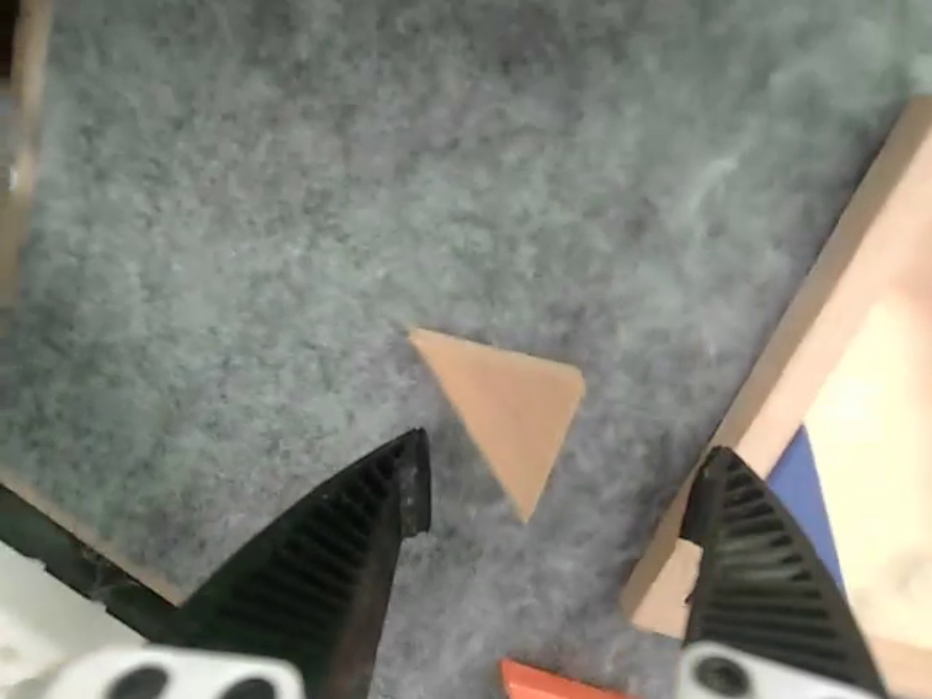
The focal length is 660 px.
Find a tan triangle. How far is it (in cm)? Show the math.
Pixel: (516, 401)
Edge pixels: (466, 427), (567, 364)
Size in pixels = sqrt((567 - 466)^2 + (427 - 364)^2) = 119 px
Real size ≈ 2.6 cm
Distance = focal length * real size / size in pixels = 660 * 2.6 / 119 = 14.4 cm
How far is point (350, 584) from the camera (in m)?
0.092
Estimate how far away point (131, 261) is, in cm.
12.3
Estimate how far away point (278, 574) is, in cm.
9.0
